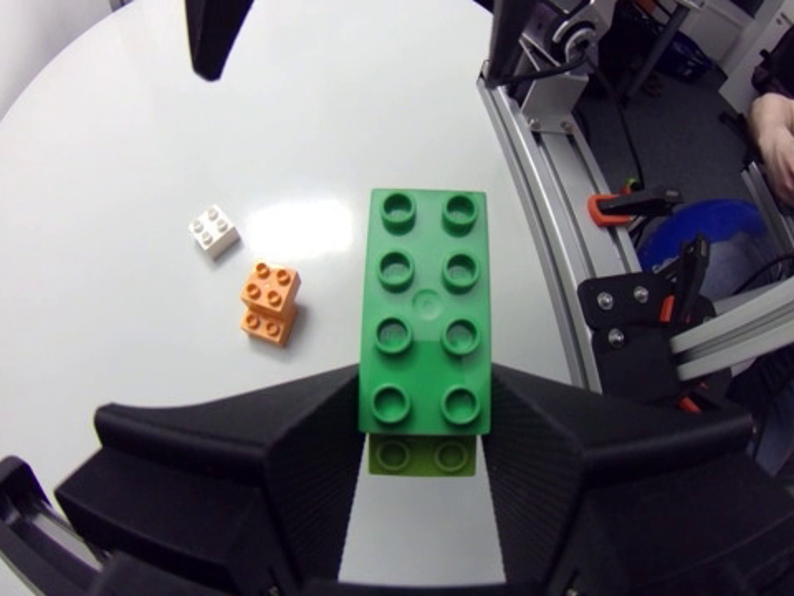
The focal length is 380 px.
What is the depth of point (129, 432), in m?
0.034
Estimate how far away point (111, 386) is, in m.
0.217
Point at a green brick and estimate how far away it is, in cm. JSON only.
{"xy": [425, 317], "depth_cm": 9.2}
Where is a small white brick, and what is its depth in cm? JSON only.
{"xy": [215, 234], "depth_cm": 26.5}
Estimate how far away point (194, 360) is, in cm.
24.1
